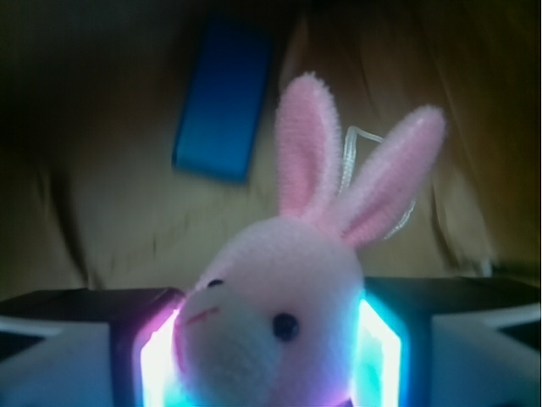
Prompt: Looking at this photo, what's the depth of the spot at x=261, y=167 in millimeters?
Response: It's roughly 140 mm from the lens.

